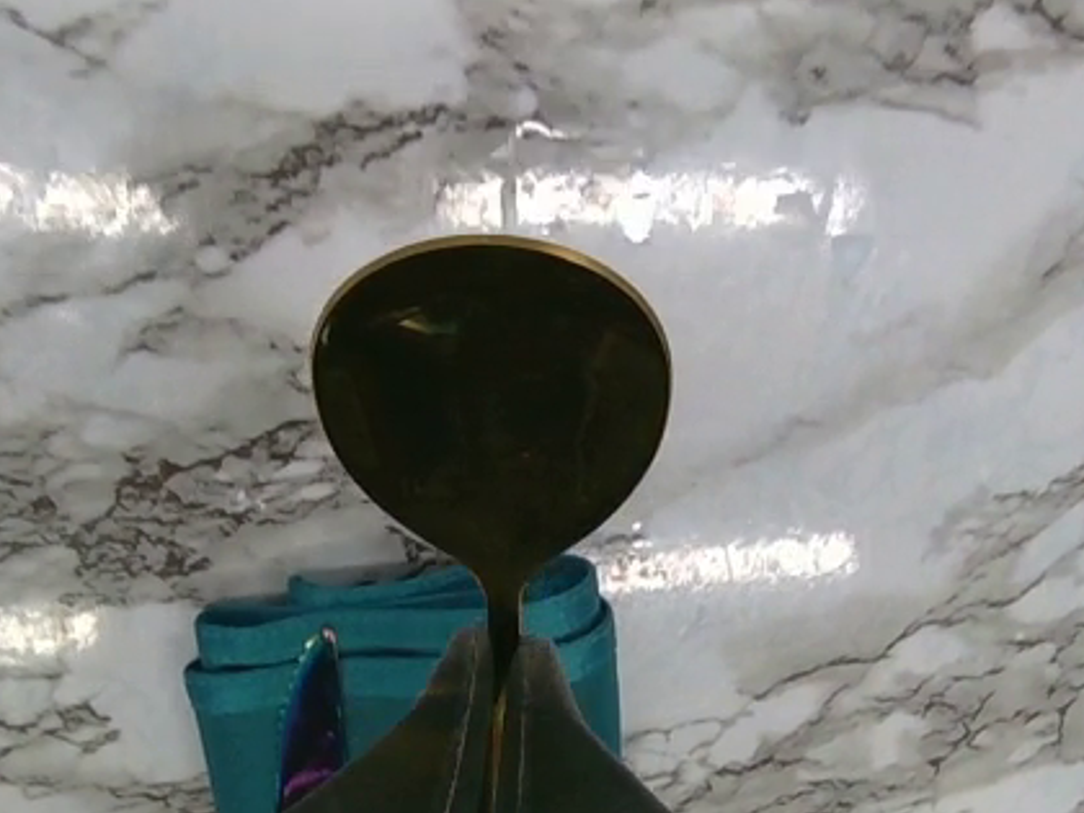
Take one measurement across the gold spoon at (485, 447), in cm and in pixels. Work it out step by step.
Physical span ≈ 3.9 cm
Opposite edges: (389, 511), (662, 330)
Span in the image = √((662 - 389)² + (511 - 330)²) = 328 px
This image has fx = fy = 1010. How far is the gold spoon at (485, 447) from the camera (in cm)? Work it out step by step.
Depth = focal length × physical span / span in the image = 1010 × 3.9 / 328 = 12.0 cm
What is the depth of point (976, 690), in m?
0.272
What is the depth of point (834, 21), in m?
0.205
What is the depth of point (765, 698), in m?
0.253
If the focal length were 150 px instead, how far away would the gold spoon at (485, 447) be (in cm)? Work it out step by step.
Depth = focal length × physical span / span in the image = 150 × 3.9 / 328 = 1.8 cm
